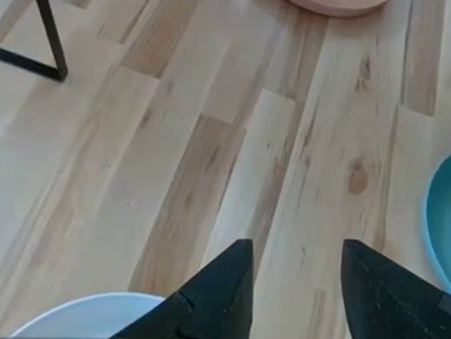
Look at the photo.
What about the white plate near (88, 318), within 0.15 m of the jaw tips? Reply YES or NO.

NO

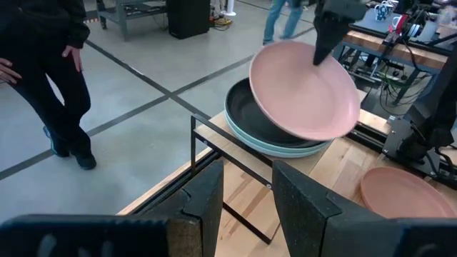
What about the black plate near (246, 115), within 0.49 m of the jaw tips? Reply YES or NO.

YES

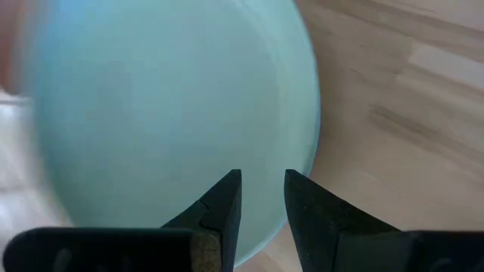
What about the white plate near (170, 83), within 0.17 m of the jaw tips? Reply YES or NO.

YES

